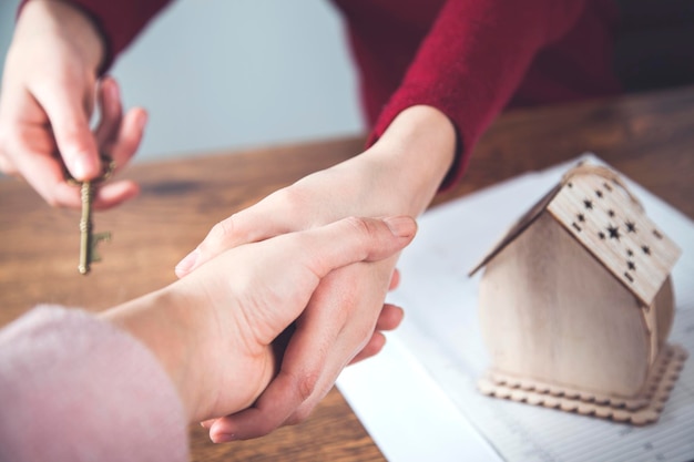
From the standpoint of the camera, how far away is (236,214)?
1.33ft

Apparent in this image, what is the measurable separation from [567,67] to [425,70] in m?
0.40

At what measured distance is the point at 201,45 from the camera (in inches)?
65.3

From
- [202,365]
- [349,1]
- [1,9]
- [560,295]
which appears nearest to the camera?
[202,365]

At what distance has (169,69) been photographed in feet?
5.38

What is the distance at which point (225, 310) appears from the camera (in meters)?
0.35

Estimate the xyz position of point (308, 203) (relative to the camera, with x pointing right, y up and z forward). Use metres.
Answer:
(-0.02, 0.02, 0.41)

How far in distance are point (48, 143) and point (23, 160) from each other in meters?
0.03

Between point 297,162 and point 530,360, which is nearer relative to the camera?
point 530,360

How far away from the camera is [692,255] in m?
0.53

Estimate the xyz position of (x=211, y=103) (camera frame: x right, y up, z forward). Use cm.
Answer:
(-31, 29, 162)

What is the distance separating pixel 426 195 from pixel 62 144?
0.90 ft

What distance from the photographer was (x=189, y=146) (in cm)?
159

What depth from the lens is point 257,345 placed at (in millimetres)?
356

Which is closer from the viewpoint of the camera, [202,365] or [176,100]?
[202,365]

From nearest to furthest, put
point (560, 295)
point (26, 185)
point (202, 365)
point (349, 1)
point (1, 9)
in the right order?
1. point (202, 365)
2. point (560, 295)
3. point (26, 185)
4. point (349, 1)
5. point (1, 9)

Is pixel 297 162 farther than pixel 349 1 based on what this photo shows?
No

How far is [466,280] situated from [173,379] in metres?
0.29

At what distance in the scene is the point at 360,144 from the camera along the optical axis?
2.22 ft

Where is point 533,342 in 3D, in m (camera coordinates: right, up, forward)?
(0.12, -0.07, 0.44)

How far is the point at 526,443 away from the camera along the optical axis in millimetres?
416

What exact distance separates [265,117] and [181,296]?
4.37 feet

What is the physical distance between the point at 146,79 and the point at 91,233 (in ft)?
3.93
